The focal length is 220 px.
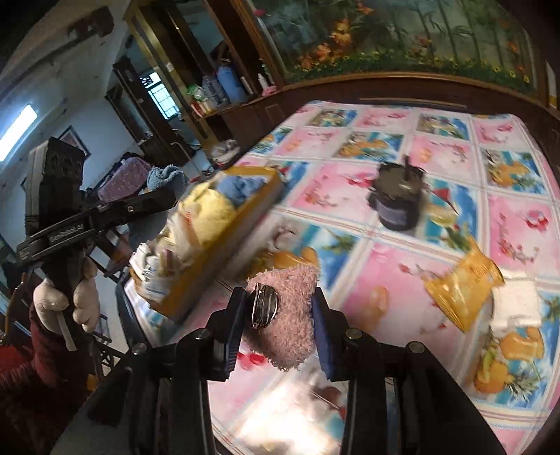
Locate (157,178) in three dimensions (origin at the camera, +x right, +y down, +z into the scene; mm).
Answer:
(-107, -53, 166)

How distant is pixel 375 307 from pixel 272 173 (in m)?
0.267

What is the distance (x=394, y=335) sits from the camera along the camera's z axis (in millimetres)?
164

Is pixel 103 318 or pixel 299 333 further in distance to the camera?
pixel 103 318

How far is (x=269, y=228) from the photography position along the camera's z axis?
1.069 feet

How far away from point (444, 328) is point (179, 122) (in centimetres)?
495.6

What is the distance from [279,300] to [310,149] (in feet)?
1.344

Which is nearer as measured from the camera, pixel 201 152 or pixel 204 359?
pixel 204 359

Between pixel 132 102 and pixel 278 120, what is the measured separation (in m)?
3.069

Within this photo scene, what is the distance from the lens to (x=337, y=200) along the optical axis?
0.308 m

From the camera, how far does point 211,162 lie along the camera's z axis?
2398 millimetres

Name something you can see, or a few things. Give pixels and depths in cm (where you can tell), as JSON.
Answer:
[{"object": "box", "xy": [251, 206], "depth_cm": 32.0}, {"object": "white cloth", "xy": [515, 304]}, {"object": "yellow packet", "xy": [462, 283]}, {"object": "dark jar", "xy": [397, 199], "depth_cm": 19.8}]

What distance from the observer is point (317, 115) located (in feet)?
1.800

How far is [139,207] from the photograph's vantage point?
0.461 ft

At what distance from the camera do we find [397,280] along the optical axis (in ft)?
0.649

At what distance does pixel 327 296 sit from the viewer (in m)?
0.220

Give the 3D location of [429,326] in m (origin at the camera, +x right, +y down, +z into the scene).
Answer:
(0.142, 0.083, 0.152)

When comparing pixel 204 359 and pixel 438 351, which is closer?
pixel 204 359
